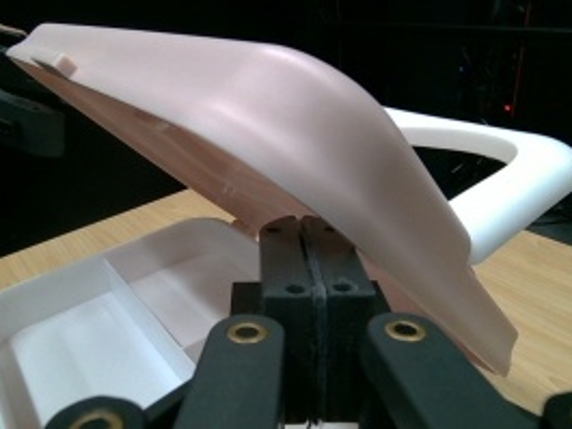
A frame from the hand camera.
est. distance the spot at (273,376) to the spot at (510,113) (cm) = 222.0
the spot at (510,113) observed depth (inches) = 79.6
